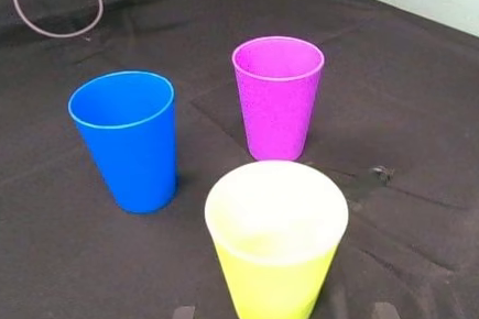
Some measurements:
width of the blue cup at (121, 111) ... 5.3 centimeters.
